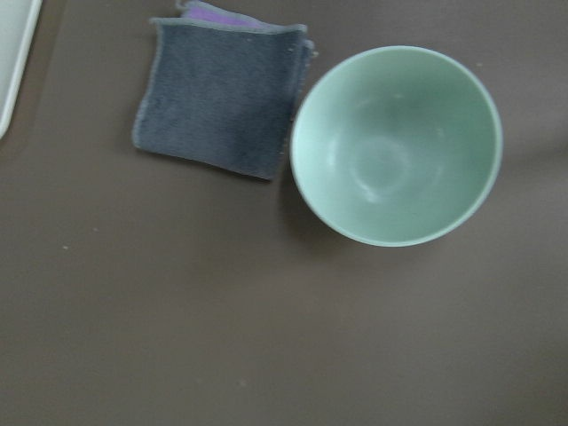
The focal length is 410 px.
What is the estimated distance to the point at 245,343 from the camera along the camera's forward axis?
33.3cm

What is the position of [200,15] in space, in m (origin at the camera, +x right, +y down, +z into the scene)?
(-0.072, -0.167, 0.349)

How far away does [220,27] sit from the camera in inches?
13.59

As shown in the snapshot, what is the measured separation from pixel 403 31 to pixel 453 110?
8.9cm

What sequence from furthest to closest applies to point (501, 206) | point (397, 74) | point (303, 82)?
point (303, 82)
point (501, 206)
point (397, 74)

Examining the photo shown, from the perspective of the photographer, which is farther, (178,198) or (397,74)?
(178,198)

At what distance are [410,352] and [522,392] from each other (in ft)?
0.280

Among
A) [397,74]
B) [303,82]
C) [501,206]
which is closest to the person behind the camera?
[397,74]

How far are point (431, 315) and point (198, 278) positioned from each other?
7.41 inches

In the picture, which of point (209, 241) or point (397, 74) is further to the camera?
point (209, 241)

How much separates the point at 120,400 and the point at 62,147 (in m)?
0.224

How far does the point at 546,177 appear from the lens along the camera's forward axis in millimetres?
310

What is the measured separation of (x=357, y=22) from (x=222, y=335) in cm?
27.9

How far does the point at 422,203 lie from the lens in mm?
298

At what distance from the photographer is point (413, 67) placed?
28.5 cm

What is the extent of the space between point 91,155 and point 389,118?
25.4cm

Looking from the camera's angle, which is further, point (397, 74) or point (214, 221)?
point (214, 221)

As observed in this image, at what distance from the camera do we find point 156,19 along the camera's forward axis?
35.4 cm

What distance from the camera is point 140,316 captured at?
34.5 cm

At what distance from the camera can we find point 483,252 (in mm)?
313

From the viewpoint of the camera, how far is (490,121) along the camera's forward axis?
0.266m

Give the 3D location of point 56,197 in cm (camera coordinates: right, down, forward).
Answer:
(-20.1, -1.2, 36.1)

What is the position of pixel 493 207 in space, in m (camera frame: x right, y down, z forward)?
(0.159, -0.003, 0.314)
